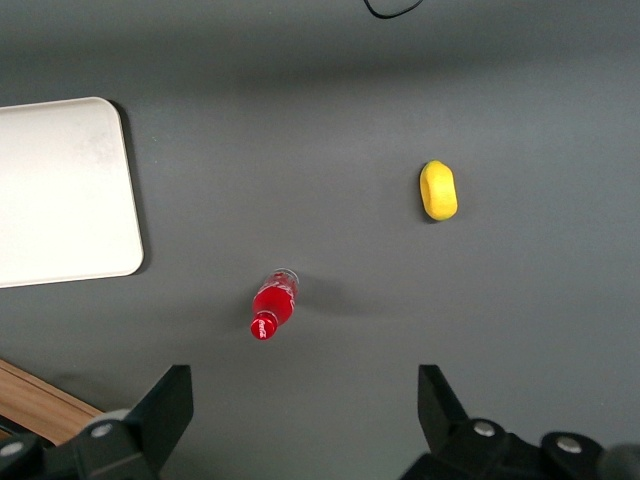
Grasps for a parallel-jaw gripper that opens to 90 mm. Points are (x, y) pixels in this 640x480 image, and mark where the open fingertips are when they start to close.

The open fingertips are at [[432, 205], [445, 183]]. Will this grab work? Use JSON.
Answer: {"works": false, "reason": "too_narrow"}

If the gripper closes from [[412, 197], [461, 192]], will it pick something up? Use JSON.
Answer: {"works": true}

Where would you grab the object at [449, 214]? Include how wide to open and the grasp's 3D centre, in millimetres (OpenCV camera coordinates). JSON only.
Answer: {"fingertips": [[415, 193], [456, 187]], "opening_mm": 60, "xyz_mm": [162, -72, 560]}

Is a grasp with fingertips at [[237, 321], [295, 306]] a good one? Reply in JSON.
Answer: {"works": true}

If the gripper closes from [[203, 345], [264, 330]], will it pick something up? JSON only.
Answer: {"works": false, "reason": "finger_hits_object"}

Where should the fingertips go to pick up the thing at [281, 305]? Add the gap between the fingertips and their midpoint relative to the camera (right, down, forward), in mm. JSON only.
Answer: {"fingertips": [[238, 326], [294, 306]], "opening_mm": 71, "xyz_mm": [-68, 88, 448]}

